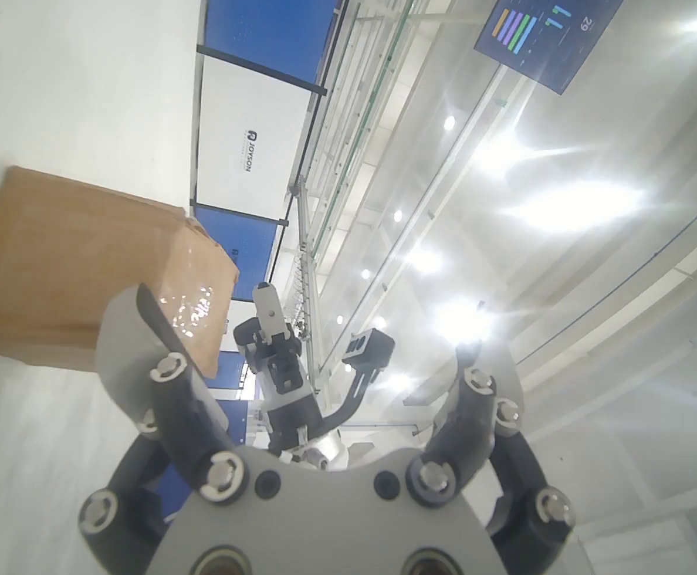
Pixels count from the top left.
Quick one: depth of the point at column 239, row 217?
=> It's roughly 3.32 m from the lens.
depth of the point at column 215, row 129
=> Looks like 2.72 m.
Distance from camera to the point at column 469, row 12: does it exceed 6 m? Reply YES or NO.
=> NO
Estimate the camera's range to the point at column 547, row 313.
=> Close to 4.53 m.
